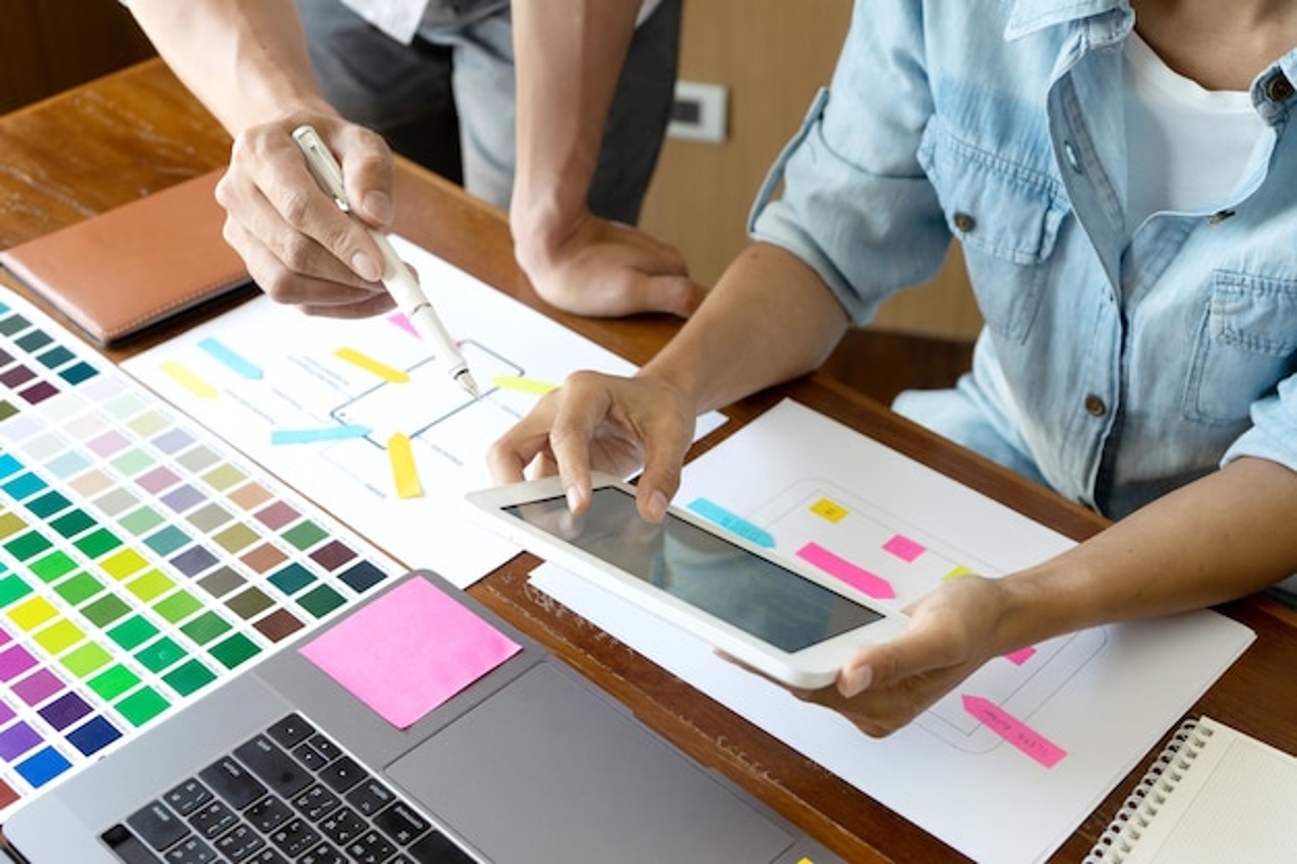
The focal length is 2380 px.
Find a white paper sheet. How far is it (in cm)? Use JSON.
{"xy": [344, 396], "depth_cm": 126.9}
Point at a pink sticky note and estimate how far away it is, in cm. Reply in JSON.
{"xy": [409, 651], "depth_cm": 110.8}
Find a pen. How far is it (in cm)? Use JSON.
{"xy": [390, 264], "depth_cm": 117.2}
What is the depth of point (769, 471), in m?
1.23
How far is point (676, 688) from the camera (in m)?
1.10
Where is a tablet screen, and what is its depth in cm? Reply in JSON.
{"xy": [703, 570], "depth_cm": 105.2}
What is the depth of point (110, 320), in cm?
129.6
